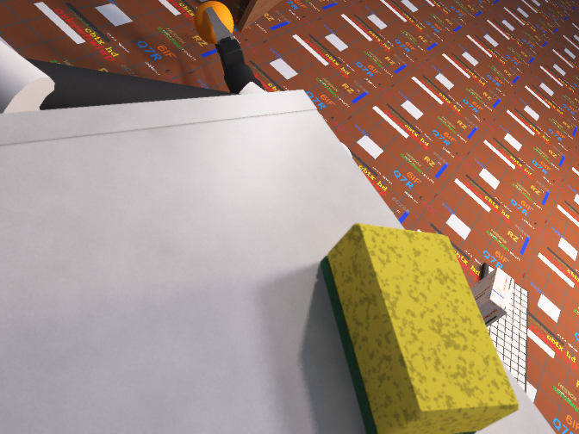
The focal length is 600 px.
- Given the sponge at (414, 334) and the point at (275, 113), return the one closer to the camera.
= sponge at (414, 334)
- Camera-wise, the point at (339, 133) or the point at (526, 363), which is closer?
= point at (526, 363)
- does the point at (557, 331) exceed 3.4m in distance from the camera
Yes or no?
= No
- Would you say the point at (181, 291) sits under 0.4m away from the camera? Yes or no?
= Yes
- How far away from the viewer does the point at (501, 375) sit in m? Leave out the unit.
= 0.242
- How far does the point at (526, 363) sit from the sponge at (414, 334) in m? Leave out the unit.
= 1.098
